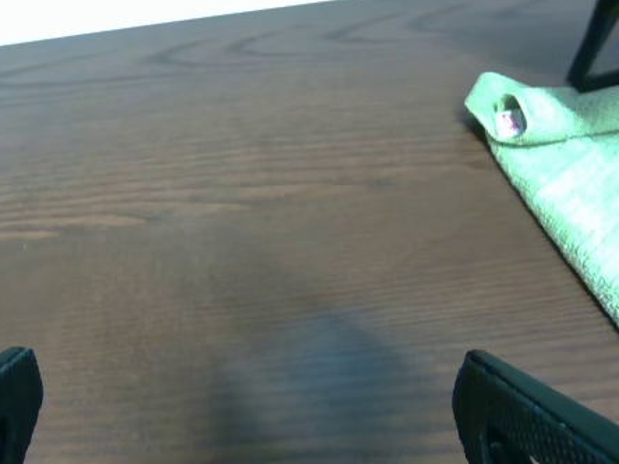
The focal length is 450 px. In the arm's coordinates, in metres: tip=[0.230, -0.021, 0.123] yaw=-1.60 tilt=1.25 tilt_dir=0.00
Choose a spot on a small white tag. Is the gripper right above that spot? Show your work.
Small white tag: pixel (510, 120)
Where the gripper would land: below the image
Error right in the image ≈ 0.185 m
Error up in the image ≈ 0.236 m
Image right, in the arm's axes = (cos(yaw), sin(yaw)) = (cos(-1.60), sin(-1.60)) = (-0.029, -1.000)
Image up, in the arm's axes = (-sin(yaw), cos(yaw)) = (1.000, -0.029)
Move = error right × image right + error up × image up = 0.185 × (-0.029, -1.000) + 0.236 × (1.000, -0.029) = (0.231, -0.192) m
New position = tip + move = (0.230, -0.021) + (0.231, -0.192) = (0.461, -0.213) m
Length of the move = √(0.231² + (-0.192)²) = 0.300 m
Lined up (within 0.02 m)? 0.300 ≥ 0.02, so no
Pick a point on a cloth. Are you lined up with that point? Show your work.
Cloth: pixel (589, 149)
Where the gripper would land: below the image
Error right in the image ≈ 0.245 m
Error up in the image ≈ 0.224 m
Image right, in the arm's axes = (cos(yaw), sin(yaw)) = (cos(-1.60), sin(-1.60)) = (-0.029, -1.000)
Image up, in the arm's axes = (-sin(yaw), cos(yaw)) = (1.000, -0.029)
Move = error right × image right + error up × image up = 0.245 × (-0.029, -1.000) + 0.224 × (1.000, -0.029) = (0.217, -0.251) m
New position = tip + move = (0.230, -0.021) + (0.217, -0.251) = (0.447, -0.272) m
Length of the move = √(0.217² + (-0.251)²) = 0.332 m
Lined up (within 0.02 m)? 0.332 ≥ 0.02, so no
